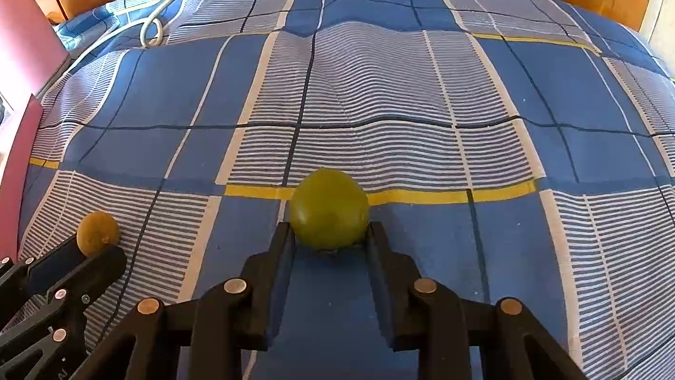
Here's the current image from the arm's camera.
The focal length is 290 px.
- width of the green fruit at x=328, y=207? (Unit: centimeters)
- 3.2 centimeters
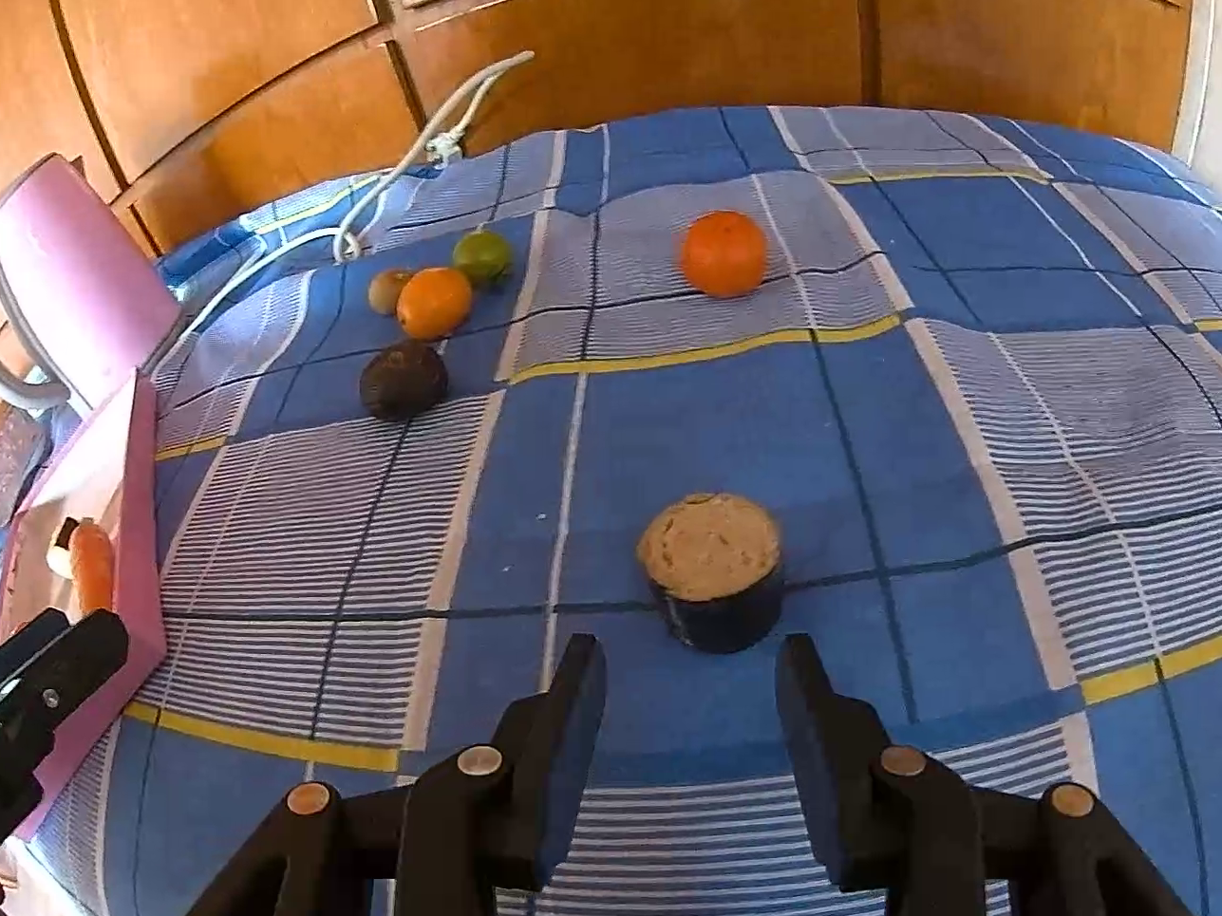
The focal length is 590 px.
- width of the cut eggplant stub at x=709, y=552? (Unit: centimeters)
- 3.1 centimeters
